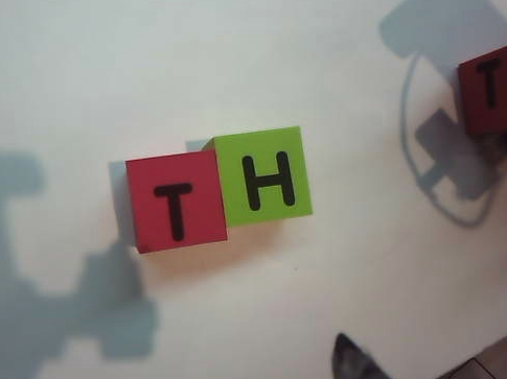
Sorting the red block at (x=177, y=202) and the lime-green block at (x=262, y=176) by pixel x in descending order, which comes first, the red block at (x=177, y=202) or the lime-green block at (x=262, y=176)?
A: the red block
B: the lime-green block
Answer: B
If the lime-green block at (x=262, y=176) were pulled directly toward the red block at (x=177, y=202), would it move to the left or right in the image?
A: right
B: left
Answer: B
